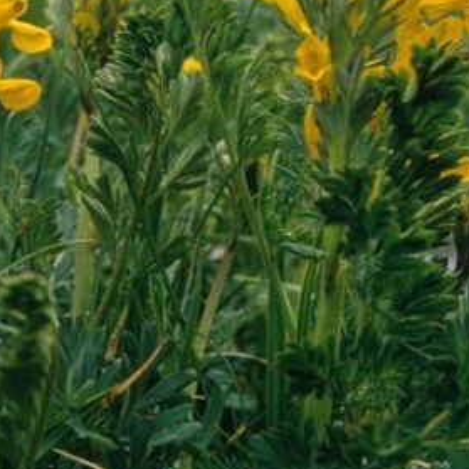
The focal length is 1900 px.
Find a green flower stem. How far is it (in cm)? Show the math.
Pixel: (83, 226)
Endpoints: (79, 321), (83, 110)
Span in pixels = √((83 - 79)² + (321 - 110)²) = 211 px
Real span ≈ 3.5 cm
Depth = focal length × real span / span in pixels = 1900 × 3.5 / 211 = 31.5 cm
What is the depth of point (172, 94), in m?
0.297
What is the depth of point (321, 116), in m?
0.290
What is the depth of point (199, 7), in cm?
30.2
